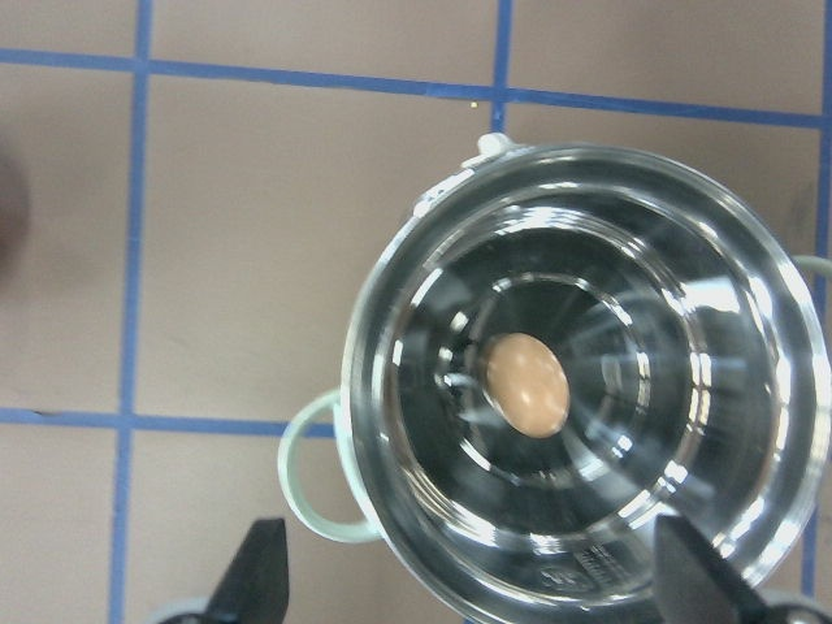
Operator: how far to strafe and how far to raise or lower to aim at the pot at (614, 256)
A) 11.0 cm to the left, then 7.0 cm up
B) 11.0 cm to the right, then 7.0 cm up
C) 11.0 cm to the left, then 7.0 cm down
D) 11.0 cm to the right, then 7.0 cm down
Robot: B
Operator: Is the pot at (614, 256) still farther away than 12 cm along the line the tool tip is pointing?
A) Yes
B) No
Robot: A
